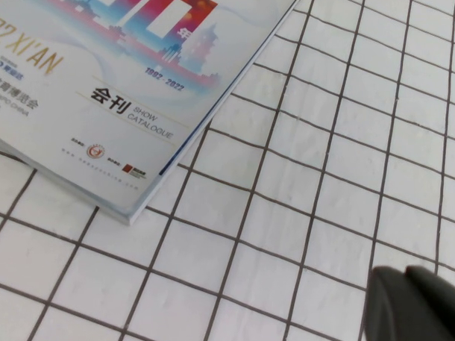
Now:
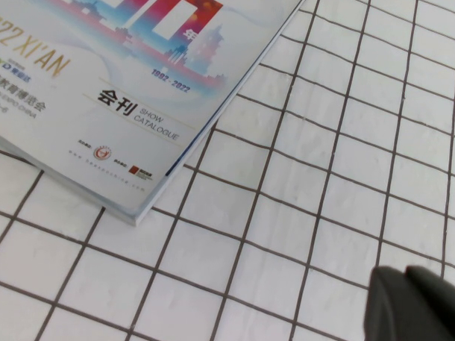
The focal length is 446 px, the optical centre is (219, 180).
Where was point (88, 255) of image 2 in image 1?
[82, 254]
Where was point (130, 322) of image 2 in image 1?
[123, 322]
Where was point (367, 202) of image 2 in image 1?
[361, 202]
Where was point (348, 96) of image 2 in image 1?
[342, 96]
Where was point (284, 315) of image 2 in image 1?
[278, 315]
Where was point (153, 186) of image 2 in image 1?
[147, 185]
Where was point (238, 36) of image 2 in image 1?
[232, 35]
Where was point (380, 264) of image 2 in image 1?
[377, 264]
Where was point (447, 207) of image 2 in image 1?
[440, 208]
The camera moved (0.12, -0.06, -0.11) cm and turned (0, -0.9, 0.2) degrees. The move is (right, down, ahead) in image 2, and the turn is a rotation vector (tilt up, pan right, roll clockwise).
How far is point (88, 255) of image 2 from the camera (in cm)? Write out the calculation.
Same point in image 1: (82, 254)
Lens distortion: small
Corrected for the turn = (82, 254) rotated by (0, 0.9, -0.2) degrees = (90, 254)
Parallax in x = 90 - 88 = 2 px, too small to triangulate
Estimated depth ~ 28.3 cm
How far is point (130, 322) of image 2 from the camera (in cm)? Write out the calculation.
Same point in image 1: (123, 322)
Lens distortion: small
Corrected for the turn = (123, 322) rotated by (0, 0.9, -0.2) degrees = (131, 322)
Parallax in x = 131 - 130 = 1 px, too small to triangulate
Estimated depth ~ 27.0 cm
